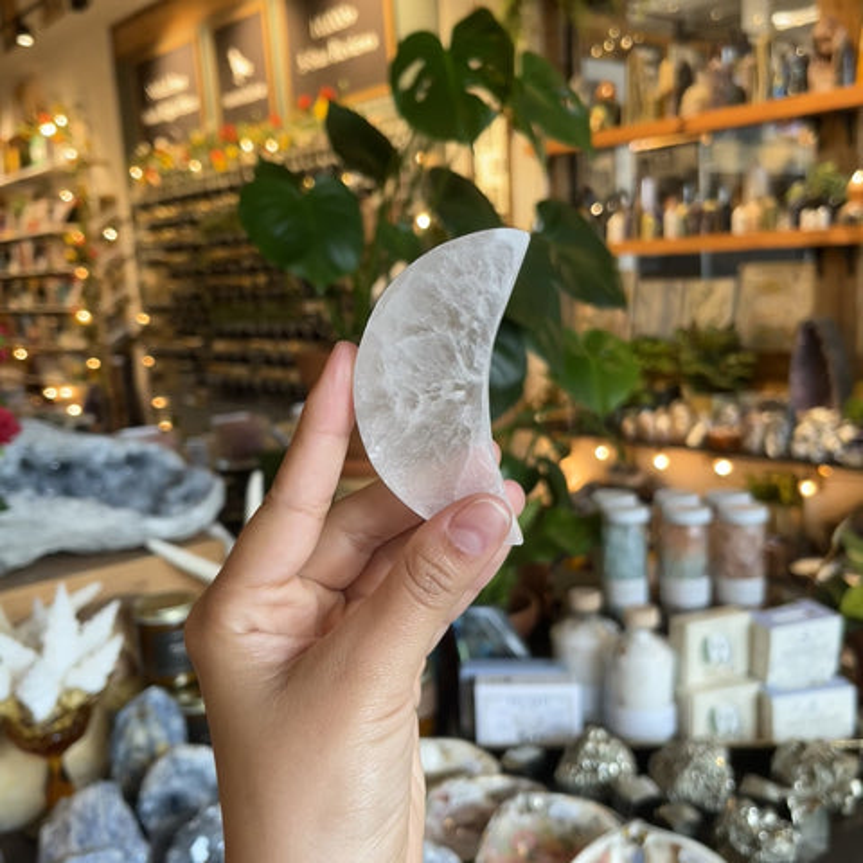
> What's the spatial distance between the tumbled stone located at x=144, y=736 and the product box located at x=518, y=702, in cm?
Approximately 28.2 centimeters.
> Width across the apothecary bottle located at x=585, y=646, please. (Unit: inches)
It measures about 2.0 inches.
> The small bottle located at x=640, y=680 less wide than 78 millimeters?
yes
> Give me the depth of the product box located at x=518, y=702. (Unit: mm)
Maybe 1035 millimeters.
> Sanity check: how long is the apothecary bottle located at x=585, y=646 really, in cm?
I'd put the apothecary bottle located at x=585, y=646 at 10.8 centimeters.
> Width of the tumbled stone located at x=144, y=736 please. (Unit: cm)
It measures about 4.4 centimeters.
